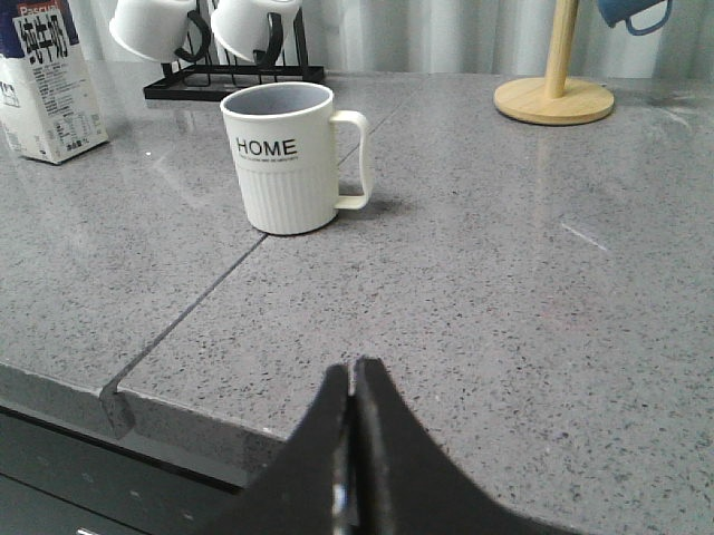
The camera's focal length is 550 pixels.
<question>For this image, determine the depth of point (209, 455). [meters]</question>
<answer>0.299</answer>
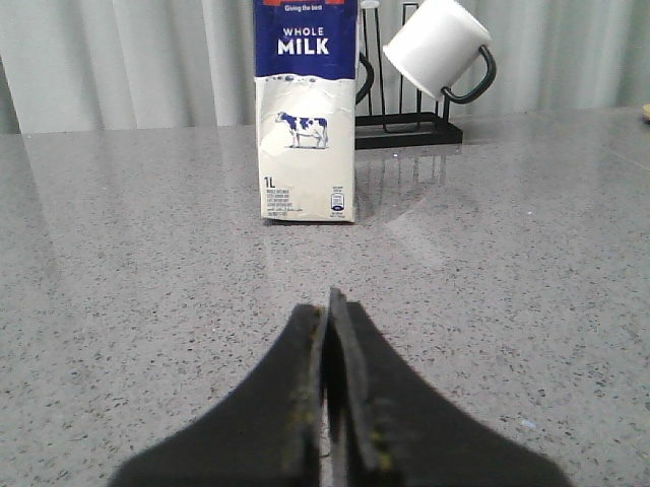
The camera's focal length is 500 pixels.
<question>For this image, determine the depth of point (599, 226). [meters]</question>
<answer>0.366</answer>
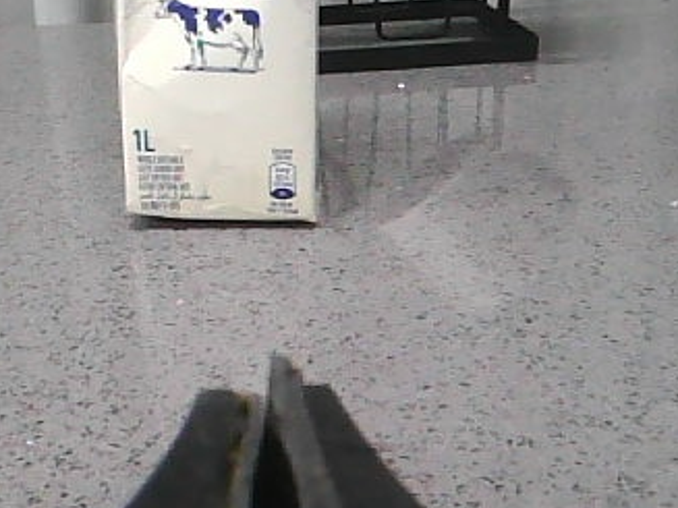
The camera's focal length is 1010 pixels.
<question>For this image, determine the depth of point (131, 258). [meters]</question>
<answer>0.368</answer>
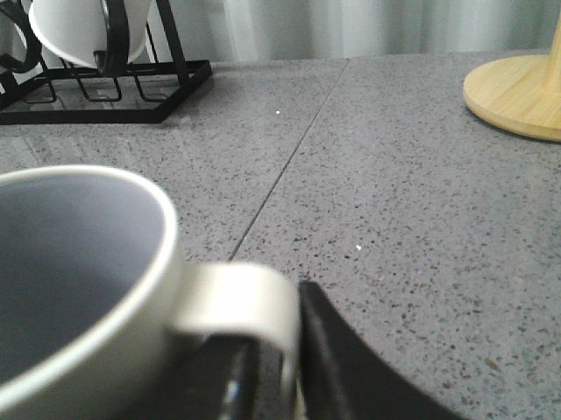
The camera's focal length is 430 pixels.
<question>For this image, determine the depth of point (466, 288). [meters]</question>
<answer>0.188</answer>
